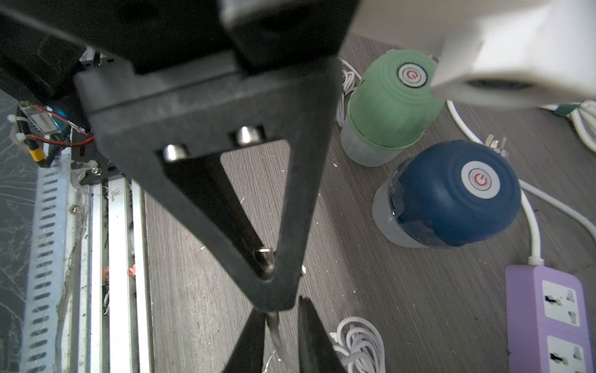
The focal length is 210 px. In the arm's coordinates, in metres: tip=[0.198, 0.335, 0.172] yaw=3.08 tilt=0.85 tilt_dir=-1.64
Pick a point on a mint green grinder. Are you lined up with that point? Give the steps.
Mint green grinder: at (394, 108)
Spot straight below the gripper: (286, 289)
Error right in the image ~ 0.098 m
Error up in the image ~ 0.150 m
Image right, in the arm's axes = (cos(yaw), sin(yaw)) = (cos(3.08), sin(3.08)) = (-0.998, 0.062)
Image up, in the arm's axes = (-sin(yaw), cos(yaw)) = (-0.062, -0.998)
Move = error right * image right + error up * image up = 0.098 * (-0.998, 0.062) + 0.150 * (-0.062, -0.998) = (-0.107, -0.144) m
Goal = tip + move = (0.198, 0.335) + (-0.107, -0.144) = (0.091, 0.191) m
Distance to move = sqrt((-0.107)**2 + (-0.144)**2) = 0.179 m
Lined up (within 0.02 m)? 0.179 >= 0.02, so no
